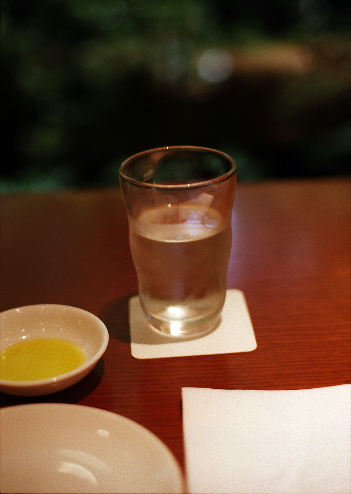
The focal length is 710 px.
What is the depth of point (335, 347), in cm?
49.2
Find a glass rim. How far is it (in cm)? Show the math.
Position in the image: (177, 185)
Endpoints: (119, 171), (235, 166)
Size in pixels = √((235 − 119)² + (171 − 166)²) = 116 px
Physical size ≈ 7.8 cm
Depth = focal length × physical size / size in pixels = 710 × 7.8 / 116 = 47.7 cm
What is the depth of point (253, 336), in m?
0.506
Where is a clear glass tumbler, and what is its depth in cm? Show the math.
Position in the image: (180, 233)
Endpoints: (177, 145), (184, 335)
Size in pixels = √((184 − 177)² + (335 − 145)²) = 190 px
Physical size ≈ 13.2 cm
Depth = focal length × physical size / size in pixels = 710 × 13.2 / 190 = 49.3 cm
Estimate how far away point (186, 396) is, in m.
0.446
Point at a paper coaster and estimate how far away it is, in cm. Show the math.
Position in the image: (202, 345)
Endpoints: (131, 339), (253, 328)
Size in pixels = √((253 − 131)² + (339 − 328)²) = 122 px
Physical size ≈ 8.7 cm
Depth = focal length × physical size / size in pixels = 710 × 8.7 / 122 = 50.6 cm
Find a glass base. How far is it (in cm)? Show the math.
Position in the image: (185, 325)
Endpoints: (151, 326), (219, 323)
Size in pixels = √((219 − 151)² + (326 − 323)²) = 68 px
Physical size ≈ 4.8 cm
Depth = focal length × physical size / size in pixels = 710 × 4.8 / 68 = 50.1 cm
